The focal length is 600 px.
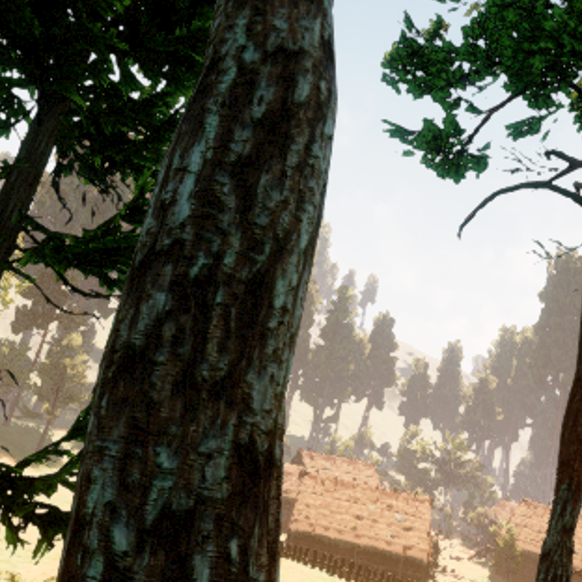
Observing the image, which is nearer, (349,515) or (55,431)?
(349,515)

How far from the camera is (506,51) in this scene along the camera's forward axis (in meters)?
10.9

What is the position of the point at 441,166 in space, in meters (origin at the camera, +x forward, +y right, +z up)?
(12.72, 3.31, 2.78)

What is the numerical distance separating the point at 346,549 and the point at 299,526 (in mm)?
4473

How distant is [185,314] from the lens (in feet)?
9.14

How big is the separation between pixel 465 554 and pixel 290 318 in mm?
82086

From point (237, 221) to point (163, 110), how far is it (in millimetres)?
14014

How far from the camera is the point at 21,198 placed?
1281 cm

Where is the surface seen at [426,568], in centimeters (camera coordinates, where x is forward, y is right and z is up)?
(5405, 1177, -2330)

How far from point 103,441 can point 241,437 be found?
594 mm

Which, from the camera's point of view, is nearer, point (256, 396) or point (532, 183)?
point (256, 396)

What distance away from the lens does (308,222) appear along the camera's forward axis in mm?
3244

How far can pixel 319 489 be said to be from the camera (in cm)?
5902

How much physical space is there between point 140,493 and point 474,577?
2906 inches

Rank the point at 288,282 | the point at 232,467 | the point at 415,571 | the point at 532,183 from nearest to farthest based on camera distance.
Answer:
1. the point at 232,467
2. the point at 288,282
3. the point at 532,183
4. the point at 415,571

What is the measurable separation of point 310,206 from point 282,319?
67 cm

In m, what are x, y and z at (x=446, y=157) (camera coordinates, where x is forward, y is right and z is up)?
(12.80, 3.46, 3.01)

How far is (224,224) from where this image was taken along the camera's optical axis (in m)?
2.95

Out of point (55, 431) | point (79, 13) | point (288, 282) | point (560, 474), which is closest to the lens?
point (288, 282)

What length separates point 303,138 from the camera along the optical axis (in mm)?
3270

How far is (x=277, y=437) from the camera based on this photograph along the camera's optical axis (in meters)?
3.01

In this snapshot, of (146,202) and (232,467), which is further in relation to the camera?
(146,202)

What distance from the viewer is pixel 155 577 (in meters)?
2.52
